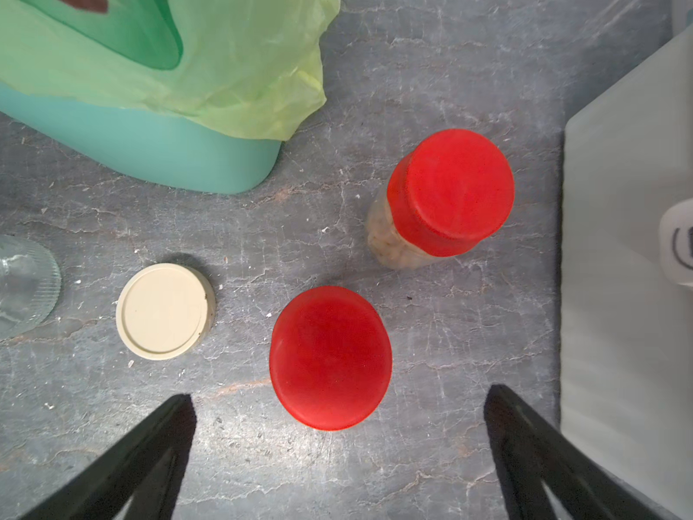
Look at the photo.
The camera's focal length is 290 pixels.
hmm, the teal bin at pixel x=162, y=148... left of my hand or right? Left
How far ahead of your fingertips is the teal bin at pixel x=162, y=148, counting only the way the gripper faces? About 13.0 centimeters
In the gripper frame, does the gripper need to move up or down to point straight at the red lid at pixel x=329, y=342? Down
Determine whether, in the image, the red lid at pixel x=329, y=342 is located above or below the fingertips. Above
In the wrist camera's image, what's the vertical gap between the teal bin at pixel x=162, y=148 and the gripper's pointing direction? Up 6.0 centimeters
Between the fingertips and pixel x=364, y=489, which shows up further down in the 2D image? Pixel x=364, y=489
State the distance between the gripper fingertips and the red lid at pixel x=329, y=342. About 6.0 centimeters
